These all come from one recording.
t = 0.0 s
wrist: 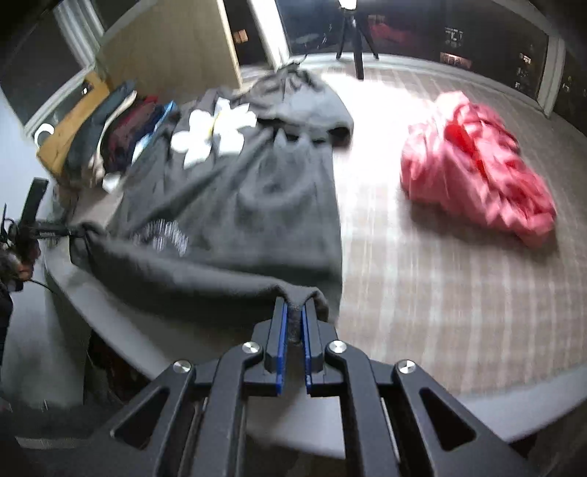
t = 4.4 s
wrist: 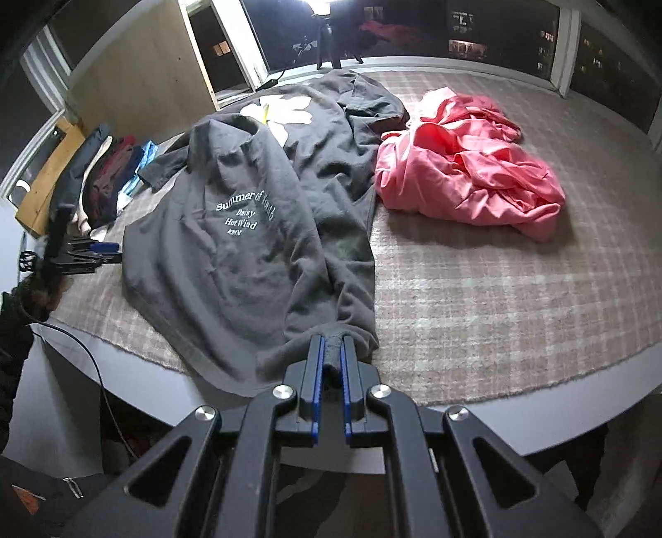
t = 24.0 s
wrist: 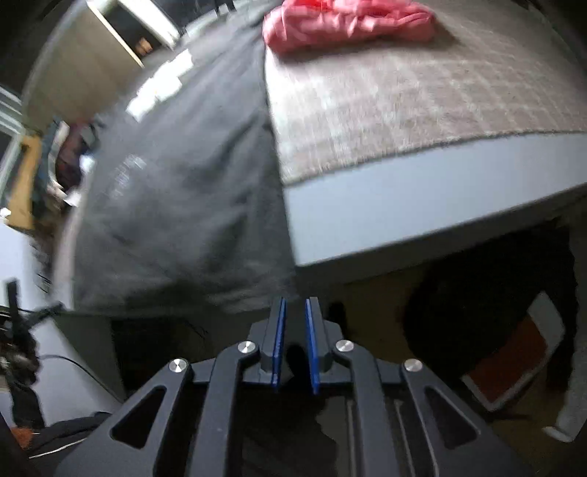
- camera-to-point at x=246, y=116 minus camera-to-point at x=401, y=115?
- 2.3 in
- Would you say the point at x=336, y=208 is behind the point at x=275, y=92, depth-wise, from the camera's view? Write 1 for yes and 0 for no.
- 0
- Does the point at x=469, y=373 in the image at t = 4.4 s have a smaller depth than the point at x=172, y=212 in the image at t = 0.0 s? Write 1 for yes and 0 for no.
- 1
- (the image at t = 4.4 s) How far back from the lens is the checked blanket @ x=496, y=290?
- 8.7 in
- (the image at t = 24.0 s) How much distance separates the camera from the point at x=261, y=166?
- 8.1 in
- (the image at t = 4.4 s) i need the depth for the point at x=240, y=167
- 12.0 in
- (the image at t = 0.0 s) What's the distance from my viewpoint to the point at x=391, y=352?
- 7.0 in
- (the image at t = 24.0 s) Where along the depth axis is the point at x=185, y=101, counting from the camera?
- 11.7 in
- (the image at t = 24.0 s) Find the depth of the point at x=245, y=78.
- 10.1 in
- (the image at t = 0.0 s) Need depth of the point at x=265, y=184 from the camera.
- 9.5 in
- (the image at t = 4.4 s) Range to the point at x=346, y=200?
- 10.6 in
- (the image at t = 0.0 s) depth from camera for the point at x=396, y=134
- 11.4 in
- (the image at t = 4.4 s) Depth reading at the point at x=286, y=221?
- 10.0 in
